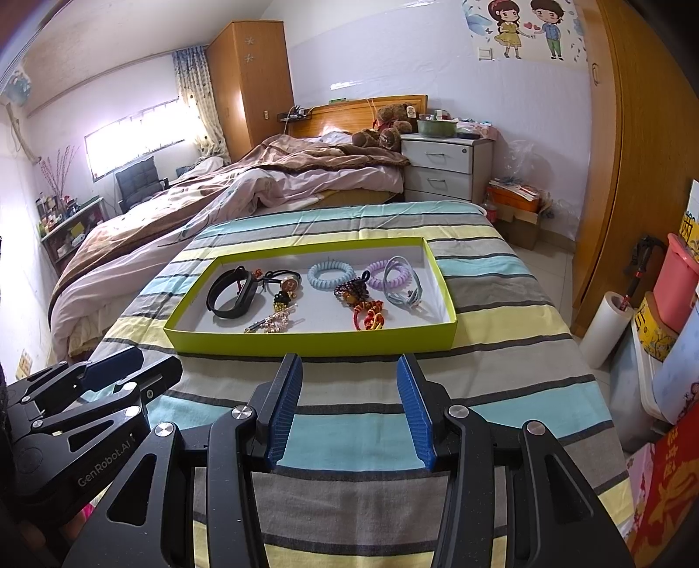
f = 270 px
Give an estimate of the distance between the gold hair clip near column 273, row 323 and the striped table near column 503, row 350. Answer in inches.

Approx. 8.7 in

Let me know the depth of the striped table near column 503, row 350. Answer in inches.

Approx. 8.1 in

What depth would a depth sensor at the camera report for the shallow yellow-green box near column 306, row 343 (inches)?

Approx. 8.5 in

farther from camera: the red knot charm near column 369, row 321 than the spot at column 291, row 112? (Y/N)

N

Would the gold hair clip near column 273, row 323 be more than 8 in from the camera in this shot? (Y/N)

Y

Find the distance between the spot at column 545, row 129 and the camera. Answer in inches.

Approx. 39.2 in

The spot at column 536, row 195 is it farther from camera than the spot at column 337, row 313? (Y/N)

Y

